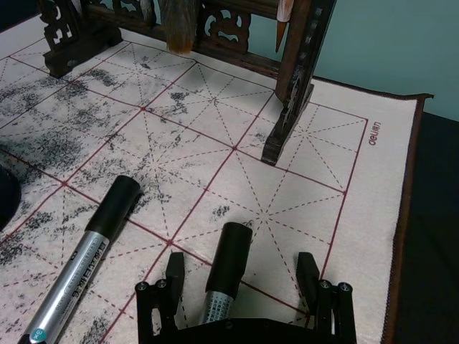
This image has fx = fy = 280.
the black cylinder at pixel (230, 258) how wide
(Unit: cm) Reply in plain English. About 2.0 centimetres across.
The length of the black cylinder at pixel (230, 258) is what in cm? Reply in plain English. Roughly 4.3 centimetres at its longest.
